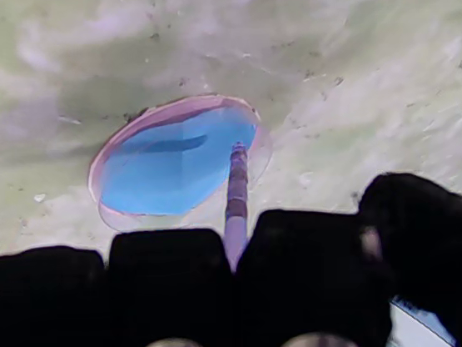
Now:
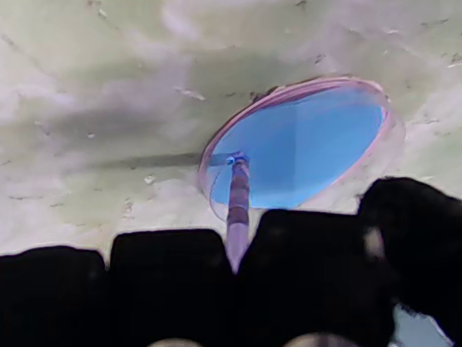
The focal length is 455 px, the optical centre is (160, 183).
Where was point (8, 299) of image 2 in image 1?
on the gripper
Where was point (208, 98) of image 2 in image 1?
[83, 122]
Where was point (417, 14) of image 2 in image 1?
[265, 39]
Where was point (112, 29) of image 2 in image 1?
out of view
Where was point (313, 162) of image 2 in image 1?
[197, 170]
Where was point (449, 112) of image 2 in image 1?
[314, 117]
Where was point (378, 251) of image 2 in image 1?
on the gripper
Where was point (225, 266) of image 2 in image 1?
on the gripper
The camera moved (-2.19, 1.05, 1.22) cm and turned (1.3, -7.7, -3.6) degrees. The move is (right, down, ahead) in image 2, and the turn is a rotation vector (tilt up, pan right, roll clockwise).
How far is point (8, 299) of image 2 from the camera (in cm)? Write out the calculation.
In image 1: it moves with the camera, so can't triangulate
Estimated depth ≈ 6.3 cm
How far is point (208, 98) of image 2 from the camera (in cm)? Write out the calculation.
In image 1: (83, 122)
Lens distortion: small
Corrected for the turn = (83, 122) rotated by (-1.3, 7.7, 3.6) degrees = (149, 130)
Parallax in x = 149 - 208 = -59 px
Pixels from centre = 149 - 160 = -11 px
Depth = (focal length · move right - pixels from centre · move ahead) / parallax = (455 · (-2.19) - (-11) · 1.22) / (-59) = (-996.45 - (-13.42)) / (-59) = -983.03 / (-59) = 16.7 cm
